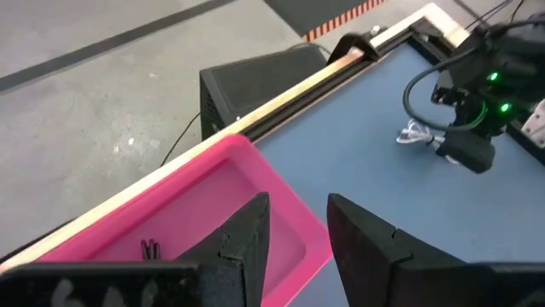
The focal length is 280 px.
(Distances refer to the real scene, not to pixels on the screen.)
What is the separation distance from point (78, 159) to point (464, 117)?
139.6cm

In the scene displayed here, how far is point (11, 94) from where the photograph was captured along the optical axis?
1.272 metres

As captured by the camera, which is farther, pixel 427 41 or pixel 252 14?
pixel 252 14

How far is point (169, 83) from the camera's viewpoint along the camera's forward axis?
146.4 cm

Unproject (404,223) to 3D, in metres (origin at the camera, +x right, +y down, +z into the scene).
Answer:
(0.197, 0.102, 0.419)

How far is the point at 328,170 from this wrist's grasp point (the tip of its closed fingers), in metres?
0.333

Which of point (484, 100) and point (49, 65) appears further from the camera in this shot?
point (49, 65)

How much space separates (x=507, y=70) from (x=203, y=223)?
1.304 feet

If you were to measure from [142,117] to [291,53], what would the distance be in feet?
2.666

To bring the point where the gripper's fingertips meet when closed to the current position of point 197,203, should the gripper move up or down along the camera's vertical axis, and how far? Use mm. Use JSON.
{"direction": "down", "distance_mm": 44}

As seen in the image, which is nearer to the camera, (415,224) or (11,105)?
(415,224)

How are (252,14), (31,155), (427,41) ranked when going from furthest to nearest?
1. (252,14)
2. (31,155)
3. (427,41)

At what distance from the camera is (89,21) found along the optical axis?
153.7 centimetres

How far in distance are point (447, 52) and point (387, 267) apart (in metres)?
0.661

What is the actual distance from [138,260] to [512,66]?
0.477 metres

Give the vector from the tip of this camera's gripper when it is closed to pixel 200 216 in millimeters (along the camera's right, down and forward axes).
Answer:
(-108, 59, 252)

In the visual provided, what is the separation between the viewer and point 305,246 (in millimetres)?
369

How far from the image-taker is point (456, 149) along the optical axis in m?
0.370

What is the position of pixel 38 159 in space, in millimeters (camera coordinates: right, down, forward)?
(-1014, 15, 1170)

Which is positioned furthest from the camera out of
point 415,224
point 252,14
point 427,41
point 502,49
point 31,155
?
point 252,14

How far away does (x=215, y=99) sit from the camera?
2.773 ft

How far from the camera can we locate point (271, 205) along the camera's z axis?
1.248 ft

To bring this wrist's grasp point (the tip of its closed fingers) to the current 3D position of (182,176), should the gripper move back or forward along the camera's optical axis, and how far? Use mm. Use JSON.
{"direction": "forward", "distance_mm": 223}

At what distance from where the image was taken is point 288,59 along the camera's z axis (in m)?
0.980

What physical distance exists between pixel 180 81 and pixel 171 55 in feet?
0.630

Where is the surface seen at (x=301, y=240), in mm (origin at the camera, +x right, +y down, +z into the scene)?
(36, 112, 370)

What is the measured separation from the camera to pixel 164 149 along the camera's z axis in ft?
4.256
